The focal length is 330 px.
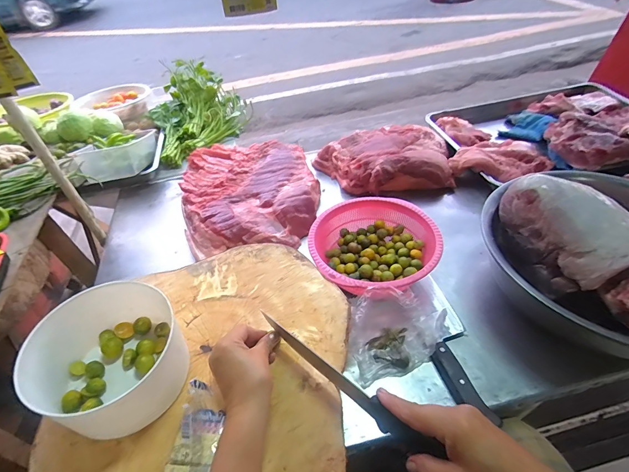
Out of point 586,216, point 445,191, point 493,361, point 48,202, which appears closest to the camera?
point 586,216

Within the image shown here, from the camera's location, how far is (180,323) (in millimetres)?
484

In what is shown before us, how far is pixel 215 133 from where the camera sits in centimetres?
104.5

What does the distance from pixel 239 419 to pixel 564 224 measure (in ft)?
1.66

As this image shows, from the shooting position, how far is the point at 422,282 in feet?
2.13

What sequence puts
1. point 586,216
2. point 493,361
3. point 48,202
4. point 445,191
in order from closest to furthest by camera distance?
point 586,216, point 493,361, point 48,202, point 445,191

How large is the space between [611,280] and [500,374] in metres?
0.20

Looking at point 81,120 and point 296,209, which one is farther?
point 81,120

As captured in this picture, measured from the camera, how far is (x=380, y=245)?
69.0cm

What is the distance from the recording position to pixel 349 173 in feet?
2.72

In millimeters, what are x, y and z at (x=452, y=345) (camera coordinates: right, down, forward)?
(227, 181, 550)

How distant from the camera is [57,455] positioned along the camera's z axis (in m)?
0.36

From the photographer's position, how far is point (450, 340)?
0.56 m

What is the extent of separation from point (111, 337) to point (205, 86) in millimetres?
888

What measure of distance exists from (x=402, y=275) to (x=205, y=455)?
0.43m

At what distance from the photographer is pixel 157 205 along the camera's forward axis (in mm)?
836

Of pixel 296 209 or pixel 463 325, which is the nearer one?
pixel 463 325

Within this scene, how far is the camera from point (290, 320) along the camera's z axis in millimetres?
492

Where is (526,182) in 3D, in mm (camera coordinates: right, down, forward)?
(327, -83, 528)

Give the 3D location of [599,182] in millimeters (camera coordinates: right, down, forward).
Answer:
(525, -99, 637)

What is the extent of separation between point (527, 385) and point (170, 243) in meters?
0.73

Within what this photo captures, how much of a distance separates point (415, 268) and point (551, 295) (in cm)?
21.4

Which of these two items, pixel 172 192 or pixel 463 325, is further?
pixel 172 192
